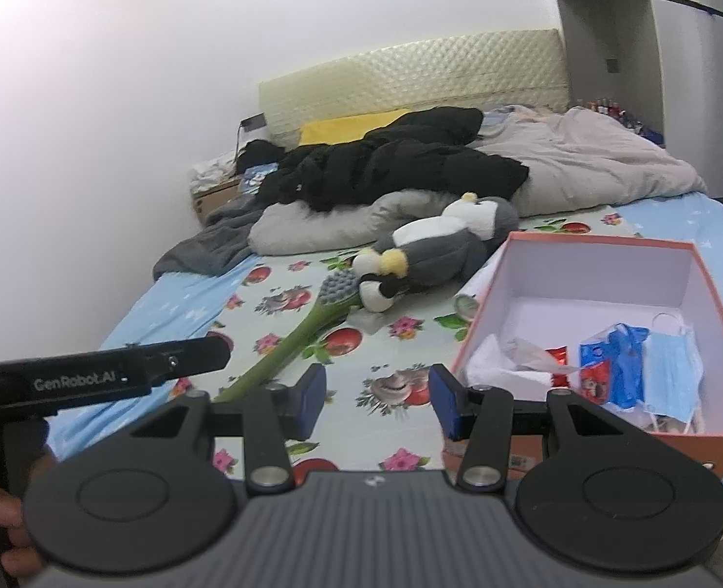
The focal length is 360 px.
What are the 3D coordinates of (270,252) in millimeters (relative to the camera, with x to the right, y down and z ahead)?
(-239, -109, 930)

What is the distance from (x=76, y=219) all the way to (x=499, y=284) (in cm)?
163.4

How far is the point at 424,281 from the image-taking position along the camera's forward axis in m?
0.590

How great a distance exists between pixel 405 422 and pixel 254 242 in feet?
2.290

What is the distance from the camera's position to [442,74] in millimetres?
1691

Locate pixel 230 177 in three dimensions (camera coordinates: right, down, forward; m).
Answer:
(-0.769, -0.675, 1.939)

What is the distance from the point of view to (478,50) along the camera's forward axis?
1.576 m

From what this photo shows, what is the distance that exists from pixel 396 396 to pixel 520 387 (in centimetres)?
18.9

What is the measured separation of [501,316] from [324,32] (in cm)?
201.6

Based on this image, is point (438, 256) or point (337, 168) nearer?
point (438, 256)

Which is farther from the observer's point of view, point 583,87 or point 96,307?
point 583,87

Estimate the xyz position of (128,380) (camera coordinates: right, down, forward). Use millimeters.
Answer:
(-93, 35, 119)

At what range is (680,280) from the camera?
381 millimetres

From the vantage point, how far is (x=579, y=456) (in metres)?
0.060

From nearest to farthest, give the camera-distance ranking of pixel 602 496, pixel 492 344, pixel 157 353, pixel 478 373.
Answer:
pixel 602 496
pixel 157 353
pixel 478 373
pixel 492 344

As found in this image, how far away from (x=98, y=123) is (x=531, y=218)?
181.3cm

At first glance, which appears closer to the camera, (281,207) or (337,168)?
(337,168)

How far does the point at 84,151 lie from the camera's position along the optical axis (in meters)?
1.184

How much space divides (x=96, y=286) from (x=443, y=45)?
2118mm

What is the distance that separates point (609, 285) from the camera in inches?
18.17

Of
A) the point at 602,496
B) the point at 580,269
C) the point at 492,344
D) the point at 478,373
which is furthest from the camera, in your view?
the point at 580,269

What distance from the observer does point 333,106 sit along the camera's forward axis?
73.48 inches

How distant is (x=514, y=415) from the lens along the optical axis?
93 millimetres
